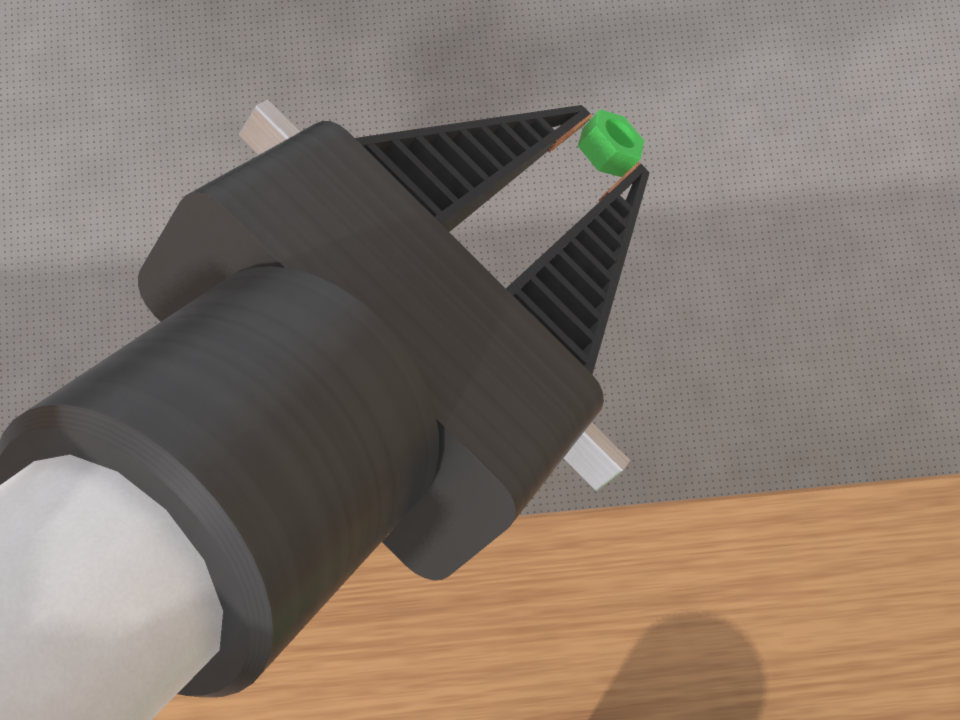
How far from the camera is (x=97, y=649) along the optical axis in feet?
0.617

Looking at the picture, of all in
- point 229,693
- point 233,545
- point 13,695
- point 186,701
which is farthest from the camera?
point 186,701

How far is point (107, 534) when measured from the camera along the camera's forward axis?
0.649 feet

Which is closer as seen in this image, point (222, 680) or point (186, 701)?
point (222, 680)

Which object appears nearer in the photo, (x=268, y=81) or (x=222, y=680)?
(x=222, y=680)

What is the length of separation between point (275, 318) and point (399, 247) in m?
0.054

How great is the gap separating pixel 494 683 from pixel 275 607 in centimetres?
39.7

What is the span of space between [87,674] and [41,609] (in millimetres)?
12

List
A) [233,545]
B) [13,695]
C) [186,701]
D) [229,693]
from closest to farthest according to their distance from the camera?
[13,695]
[233,545]
[229,693]
[186,701]

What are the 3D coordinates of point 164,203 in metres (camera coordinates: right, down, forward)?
(-0.417, -0.207, 1.575)

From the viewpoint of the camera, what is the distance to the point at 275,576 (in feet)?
0.689

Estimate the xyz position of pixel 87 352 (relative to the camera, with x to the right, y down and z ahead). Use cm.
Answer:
(-50.8, -1.0, 154.1)

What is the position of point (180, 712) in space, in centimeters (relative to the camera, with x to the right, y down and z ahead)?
(-14.8, 17.4, 58.7)

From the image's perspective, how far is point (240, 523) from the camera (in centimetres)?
20.4

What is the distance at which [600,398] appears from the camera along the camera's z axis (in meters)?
0.295

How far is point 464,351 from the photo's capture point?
0.274m

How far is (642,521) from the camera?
23.66 inches

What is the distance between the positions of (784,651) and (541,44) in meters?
1.170

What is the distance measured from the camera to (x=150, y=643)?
0.647ft

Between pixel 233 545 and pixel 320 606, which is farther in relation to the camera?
pixel 320 606

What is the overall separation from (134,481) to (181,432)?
0.038ft

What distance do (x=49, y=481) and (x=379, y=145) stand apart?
0.484 feet

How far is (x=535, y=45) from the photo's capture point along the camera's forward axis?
1.609m
